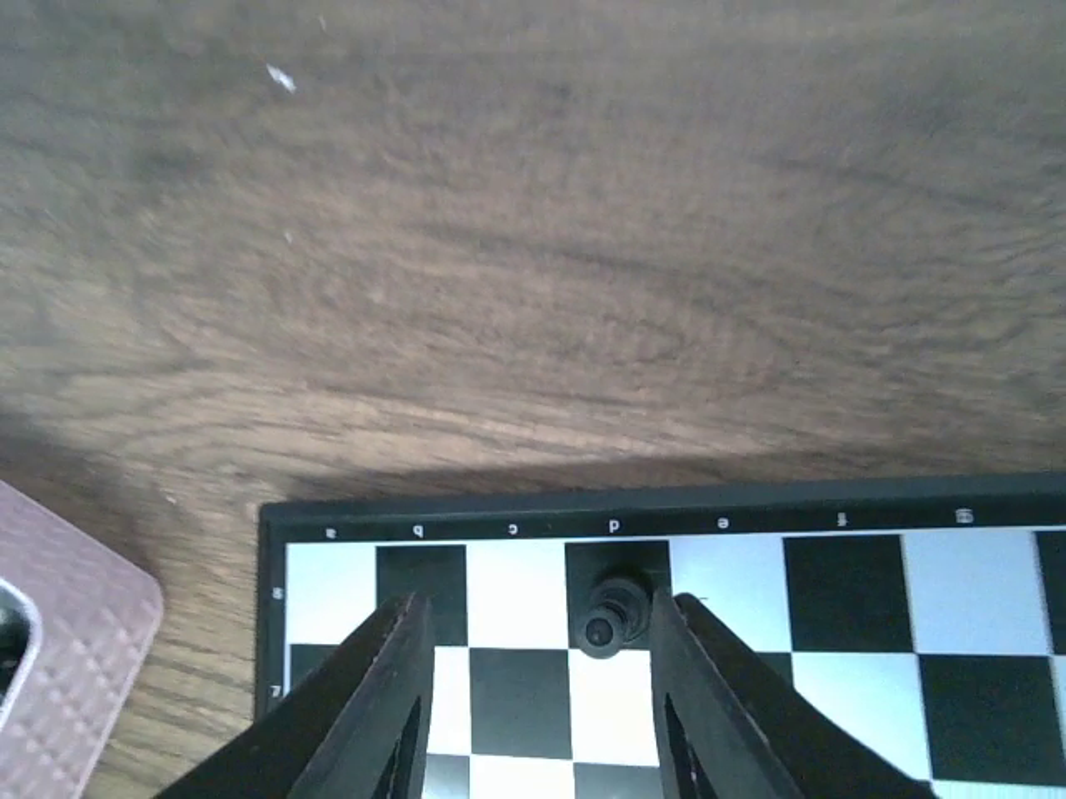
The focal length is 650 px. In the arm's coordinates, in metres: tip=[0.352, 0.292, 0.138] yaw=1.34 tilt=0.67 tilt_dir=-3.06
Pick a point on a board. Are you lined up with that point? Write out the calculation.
Board: at (905, 600)
Going straight down, the gripper lands at: (616, 583)
Gap right in the image ≈ 0.077 m
Gap up in the image ≈ -0.004 m
Image right, in the arm's axes = (cos(yaw), sin(yaw)) = (cos(1.34), sin(1.34)) = (0.229, 0.973)
Image up, in the arm's axes = (-sin(yaw), cos(yaw)) = (-0.973, 0.229)
Move = gap right × image right + gap up × image up = 0.077 × (0.229, 0.973) + (-0.004) × (-0.973, 0.229) = (0.022, 0.074) m
Goal = tip + move = (0.352, 0.292) + (0.022, 0.074) = (0.374, 0.366) m
Distance to move = √(0.022² + 0.074²) = 0.077 m
Lined up (within 0.02 m)? 0.077 ≥ 0.02, so no
